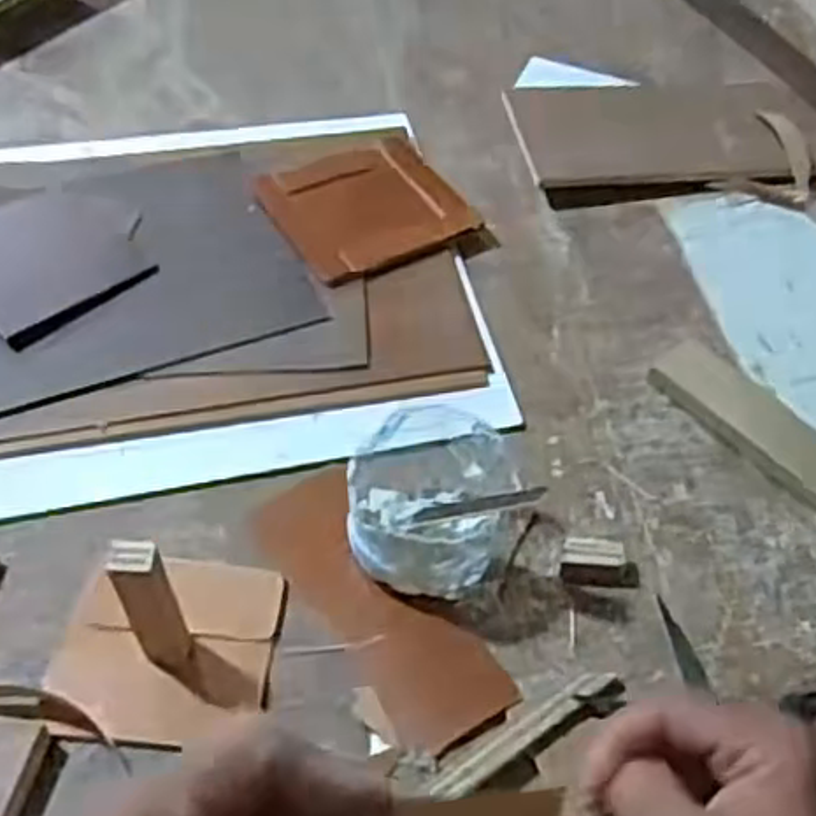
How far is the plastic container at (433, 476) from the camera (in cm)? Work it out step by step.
Opposite edges: (439, 404), (439, 599)
Actual size ≈ 10.8 cm
Size in the image = 599 − 404 = 195 px
Focal length ≈ 1070 px
Depth = focal length × actual size ÷ size in the image = 1070 × 10.8 ÷ 195 = 59.3 cm
